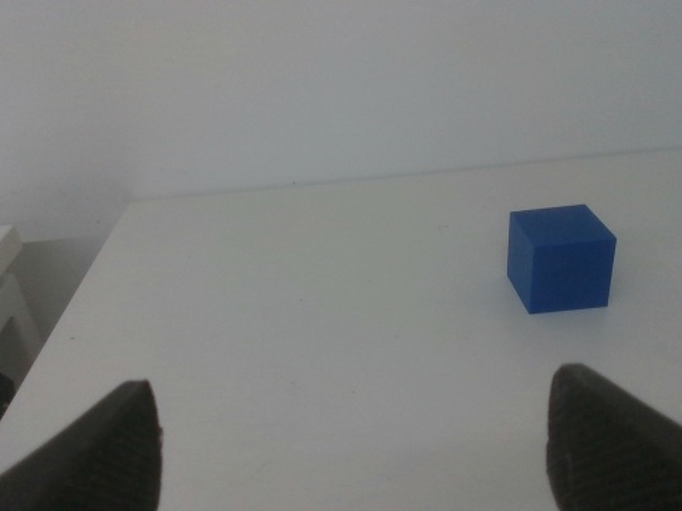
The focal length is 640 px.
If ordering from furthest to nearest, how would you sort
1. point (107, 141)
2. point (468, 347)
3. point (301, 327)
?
point (107, 141)
point (301, 327)
point (468, 347)

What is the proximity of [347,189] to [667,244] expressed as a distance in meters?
0.278

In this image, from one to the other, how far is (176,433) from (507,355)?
19.0cm

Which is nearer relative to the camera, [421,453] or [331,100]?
[421,453]

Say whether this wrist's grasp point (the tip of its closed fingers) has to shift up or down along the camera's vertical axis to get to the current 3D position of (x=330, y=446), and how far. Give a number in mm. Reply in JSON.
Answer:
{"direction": "down", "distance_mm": 67}

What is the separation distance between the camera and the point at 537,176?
592 mm

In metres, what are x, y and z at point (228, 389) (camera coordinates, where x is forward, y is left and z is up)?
(0.371, 0.065, -0.077)

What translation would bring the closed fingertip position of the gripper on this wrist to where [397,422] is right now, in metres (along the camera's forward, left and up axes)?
(0.215, -0.025, -0.058)

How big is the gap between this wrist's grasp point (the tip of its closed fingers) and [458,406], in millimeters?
234

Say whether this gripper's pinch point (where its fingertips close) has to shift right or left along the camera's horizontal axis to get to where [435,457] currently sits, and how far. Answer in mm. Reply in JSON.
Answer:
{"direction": "right", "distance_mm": 41}

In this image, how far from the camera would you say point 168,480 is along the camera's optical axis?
31.5 cm

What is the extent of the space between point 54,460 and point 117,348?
13.76 inches

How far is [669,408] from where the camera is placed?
1.057 feet

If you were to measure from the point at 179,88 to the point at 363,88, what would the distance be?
166 mm

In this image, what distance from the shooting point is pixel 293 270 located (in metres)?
0.485

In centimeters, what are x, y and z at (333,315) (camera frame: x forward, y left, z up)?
(42.6, 0.5, -4.0)

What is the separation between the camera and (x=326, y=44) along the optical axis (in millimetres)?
567

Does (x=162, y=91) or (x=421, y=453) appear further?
(x=162, y=91)

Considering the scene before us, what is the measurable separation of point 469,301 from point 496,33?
0.878ft

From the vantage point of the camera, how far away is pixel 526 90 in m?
0.586

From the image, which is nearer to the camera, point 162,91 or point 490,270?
point 490,270

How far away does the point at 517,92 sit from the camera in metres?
0.586

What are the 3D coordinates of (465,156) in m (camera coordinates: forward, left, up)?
(0.616, -0.119, 0.095)

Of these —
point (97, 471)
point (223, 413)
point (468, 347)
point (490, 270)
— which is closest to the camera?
point (97, 471)

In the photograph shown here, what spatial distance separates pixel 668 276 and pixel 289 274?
0.261 m

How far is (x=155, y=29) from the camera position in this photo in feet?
1.841

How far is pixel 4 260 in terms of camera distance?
601mm
